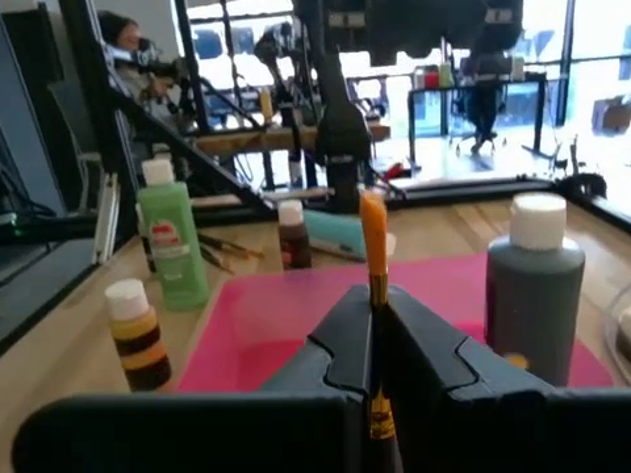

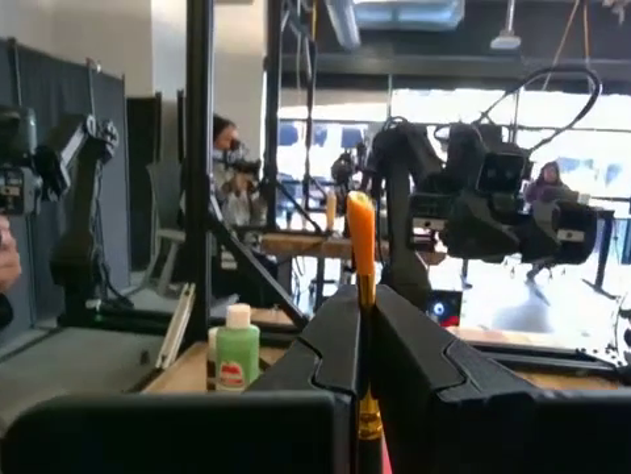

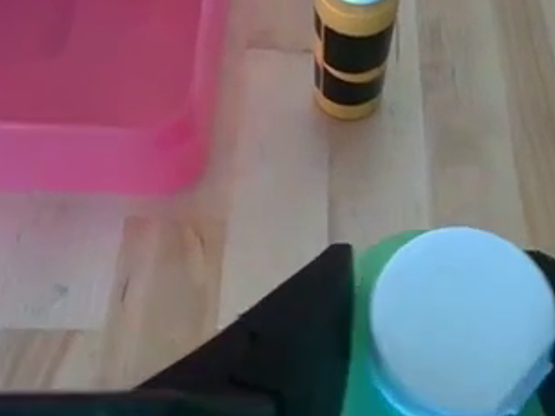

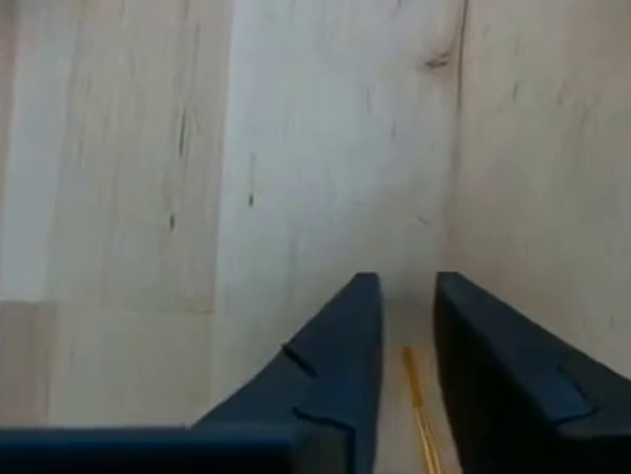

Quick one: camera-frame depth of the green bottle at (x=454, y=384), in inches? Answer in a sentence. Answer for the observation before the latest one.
Looking through the camera, the green bottle at (x=454, y=384) is about 3.0 inches away.
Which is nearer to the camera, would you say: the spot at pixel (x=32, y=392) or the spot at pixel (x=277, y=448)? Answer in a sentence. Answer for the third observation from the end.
Looking at the spot at pixel (x=32, y=392) and the spot at pixel (x=277, y=448), the camera sits closer to the spot at pixel (x=277, y=448).
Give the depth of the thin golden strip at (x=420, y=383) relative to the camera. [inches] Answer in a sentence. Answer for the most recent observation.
The distance between the camera and the thin golden strip at (x=420, y=383) comes out to 4.3 inches.
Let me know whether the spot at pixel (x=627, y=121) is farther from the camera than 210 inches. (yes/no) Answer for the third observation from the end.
No.
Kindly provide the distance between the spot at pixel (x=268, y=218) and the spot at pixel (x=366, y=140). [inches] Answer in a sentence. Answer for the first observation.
Between the spot at pixel (x=268, y=218) and the spot at pixel (x=366, y=140), the distance is 8.2 inches.
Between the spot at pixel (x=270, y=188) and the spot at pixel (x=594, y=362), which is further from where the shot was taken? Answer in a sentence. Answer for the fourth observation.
Between the spot at pixel (x=594, y=362) and the spot at pixel (x=270, y=188), the object deeper in the scene is the spot at pixel (x=270, y=188).
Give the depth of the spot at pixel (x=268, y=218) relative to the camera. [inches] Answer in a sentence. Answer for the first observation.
The distance between the lens and the spot at pixel (x=268, y=218) is 28.9 inches.
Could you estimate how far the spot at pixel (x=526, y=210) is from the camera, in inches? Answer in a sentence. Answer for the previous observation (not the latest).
The camera is separated from the spot at pixel (x=526, y=210) by 10.1 inches.
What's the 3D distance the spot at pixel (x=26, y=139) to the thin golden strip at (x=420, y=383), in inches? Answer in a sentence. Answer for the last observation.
The segment joining the spot at pixel (x=26, y=139) and the thin golden strip at (x=420, y=383) has a length of 3.5 inches.
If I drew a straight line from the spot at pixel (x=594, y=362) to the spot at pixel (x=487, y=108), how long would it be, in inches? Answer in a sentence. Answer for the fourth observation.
The segment joining the spot at pixel (x=594, y=362) and the spot at pixel (x=487, y=108) has a length of 2.1 inches.
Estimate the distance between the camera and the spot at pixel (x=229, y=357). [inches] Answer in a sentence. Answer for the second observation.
From the lens, the spot at pixel (x=229, y=357) is about 19.0 inches away.
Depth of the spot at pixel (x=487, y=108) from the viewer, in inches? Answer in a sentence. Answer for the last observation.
The spot at pixel (x=487, y=108) appears at a camera distance of 4.2 inches.
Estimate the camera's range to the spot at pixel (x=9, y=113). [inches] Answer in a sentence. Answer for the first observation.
The z-distance from the camera to the spot at pixel (x=9, y=113) is 116.8 inches.
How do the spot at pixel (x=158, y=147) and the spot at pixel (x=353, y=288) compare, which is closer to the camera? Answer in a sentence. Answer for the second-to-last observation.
Of the spot at pixel (x=158, y=147) and the spot at pixel (x=353, y=288), the one in front from the camera's view is the spot at pixel (x=353, y=288).
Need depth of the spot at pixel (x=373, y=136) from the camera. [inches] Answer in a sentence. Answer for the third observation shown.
The camera is separated from the spot at pixel (x=373, y=136) by 10.8 inches.
